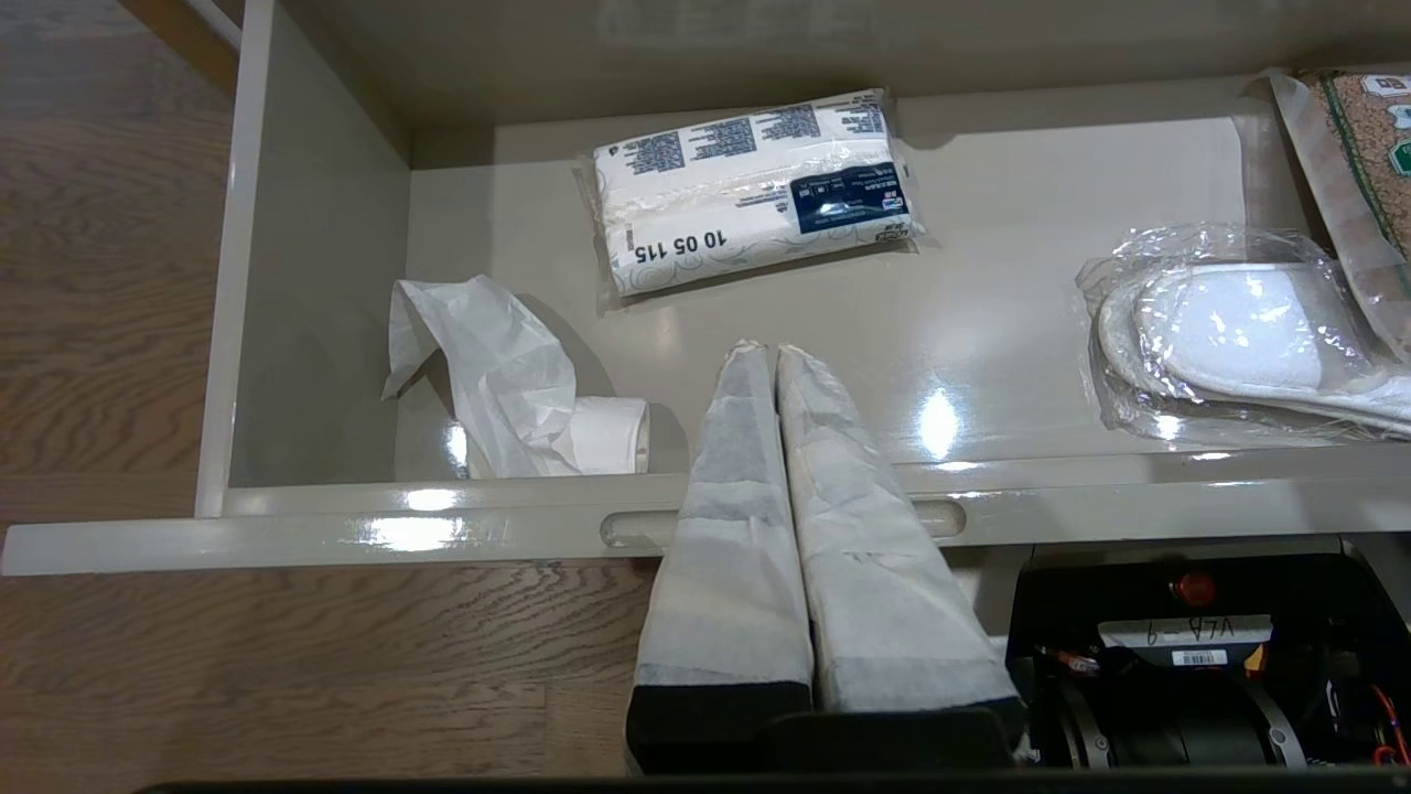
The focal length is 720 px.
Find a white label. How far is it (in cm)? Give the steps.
Pixel: (1213, 657)
Edge pixels: (1172, 658), (1226, 656)
Span in pixels = √((1226 − 1172)² + (658 − 656)²) = 54 px
Physical span ≈ 4.2 cm
Distance from the camera = focal length × physical span / span in pixels = 720 × 4.2 / 54 = 56.0 cm
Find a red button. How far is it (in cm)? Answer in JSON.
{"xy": [1193, 588], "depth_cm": 55.4}
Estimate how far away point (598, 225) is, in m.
0.492
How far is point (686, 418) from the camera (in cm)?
46.0
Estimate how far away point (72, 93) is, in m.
1.006
